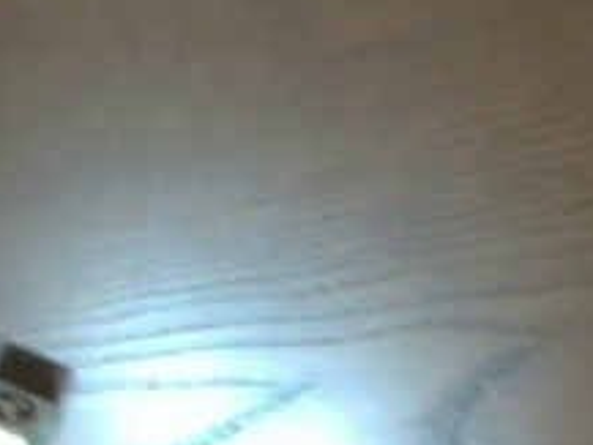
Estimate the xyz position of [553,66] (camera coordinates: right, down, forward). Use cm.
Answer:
(8.6, -5.3, 29.9)

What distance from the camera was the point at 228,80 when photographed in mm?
312

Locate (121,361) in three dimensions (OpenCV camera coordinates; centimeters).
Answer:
(-6.8, 5.4, 34.5)

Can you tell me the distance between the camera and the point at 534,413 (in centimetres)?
33.3

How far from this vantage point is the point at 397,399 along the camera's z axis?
337mm

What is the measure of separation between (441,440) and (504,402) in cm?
2.8

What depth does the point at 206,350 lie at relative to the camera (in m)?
0.341

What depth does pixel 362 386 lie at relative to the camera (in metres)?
0.337

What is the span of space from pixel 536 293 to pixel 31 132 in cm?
19.2

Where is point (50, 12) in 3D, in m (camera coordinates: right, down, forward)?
(-0.089, -0.076, 0.312)

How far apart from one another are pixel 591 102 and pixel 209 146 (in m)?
0.132

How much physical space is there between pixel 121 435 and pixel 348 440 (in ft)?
0.293

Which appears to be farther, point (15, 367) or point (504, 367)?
point (15, 367)

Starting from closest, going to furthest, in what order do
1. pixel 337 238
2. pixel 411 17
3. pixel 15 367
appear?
pixel 411 17
pixel 337 238
pixel 15 367

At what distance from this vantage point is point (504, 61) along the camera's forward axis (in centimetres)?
30.0

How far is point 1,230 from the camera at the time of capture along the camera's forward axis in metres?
0.336

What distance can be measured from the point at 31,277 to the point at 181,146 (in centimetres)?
8.1

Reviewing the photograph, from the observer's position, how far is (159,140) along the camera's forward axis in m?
0.320

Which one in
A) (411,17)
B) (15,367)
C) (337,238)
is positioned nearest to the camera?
(411,17)

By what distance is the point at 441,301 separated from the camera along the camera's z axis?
1.067 feet

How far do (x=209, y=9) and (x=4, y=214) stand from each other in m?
0.112
